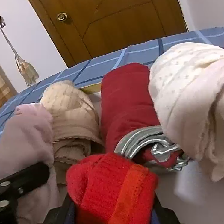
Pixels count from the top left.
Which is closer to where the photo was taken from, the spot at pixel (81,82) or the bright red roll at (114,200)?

bright red roll at (114,200)

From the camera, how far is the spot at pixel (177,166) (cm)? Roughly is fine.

13

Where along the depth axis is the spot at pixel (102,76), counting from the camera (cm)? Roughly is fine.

38

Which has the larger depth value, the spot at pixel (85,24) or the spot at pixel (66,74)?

spot at pixel (85,24)

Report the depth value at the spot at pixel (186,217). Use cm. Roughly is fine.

11

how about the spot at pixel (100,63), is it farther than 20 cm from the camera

yep

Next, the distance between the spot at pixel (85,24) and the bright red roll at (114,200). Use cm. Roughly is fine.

125

